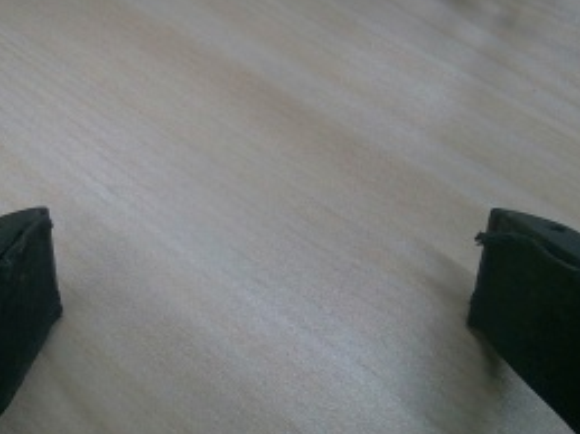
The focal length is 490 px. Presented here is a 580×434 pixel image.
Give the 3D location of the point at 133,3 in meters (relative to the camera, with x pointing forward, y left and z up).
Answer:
(0.136, 0.046, 0.063)

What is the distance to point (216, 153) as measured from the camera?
117 millimetres

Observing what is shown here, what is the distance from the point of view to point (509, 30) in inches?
5.78

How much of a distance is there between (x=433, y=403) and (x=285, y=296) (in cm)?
3.4

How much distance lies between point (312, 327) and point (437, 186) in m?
0.046

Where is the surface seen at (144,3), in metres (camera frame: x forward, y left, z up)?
(0.136, 0.043, 0.063)

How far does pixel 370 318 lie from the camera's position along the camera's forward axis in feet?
0.345

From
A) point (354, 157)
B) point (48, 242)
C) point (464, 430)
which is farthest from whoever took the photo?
point (354, 157)

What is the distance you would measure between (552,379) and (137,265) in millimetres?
76

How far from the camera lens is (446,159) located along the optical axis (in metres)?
0.125

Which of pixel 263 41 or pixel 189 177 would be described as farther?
pixel 263 41

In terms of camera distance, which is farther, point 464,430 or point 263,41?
point 263,41

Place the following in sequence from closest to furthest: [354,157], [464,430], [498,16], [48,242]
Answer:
[48,242] → [464,430] → [354,157] → [498,16]

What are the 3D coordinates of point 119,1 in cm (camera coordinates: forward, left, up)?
(13.6, 5.0, 6.4)

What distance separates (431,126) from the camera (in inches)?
5.06

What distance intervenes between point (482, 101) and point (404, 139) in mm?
25

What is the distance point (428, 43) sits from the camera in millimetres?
141

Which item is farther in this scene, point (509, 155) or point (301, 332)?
point (509, 155)

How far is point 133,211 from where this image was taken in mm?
108

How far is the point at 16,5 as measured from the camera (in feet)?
0.427

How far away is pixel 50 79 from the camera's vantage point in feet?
0.395

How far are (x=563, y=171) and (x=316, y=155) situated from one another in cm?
5.9
